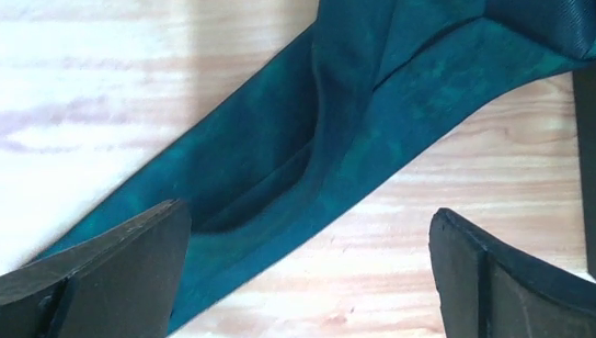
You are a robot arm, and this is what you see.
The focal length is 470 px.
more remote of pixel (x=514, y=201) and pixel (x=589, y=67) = pixel (x=514, y=201)
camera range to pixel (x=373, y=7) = 17.5 centimeters
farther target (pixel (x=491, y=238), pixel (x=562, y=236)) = pixel (x=562, y=236)
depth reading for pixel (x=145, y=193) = 19.8 centimeters
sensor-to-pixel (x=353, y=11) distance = 17.4 centimeters
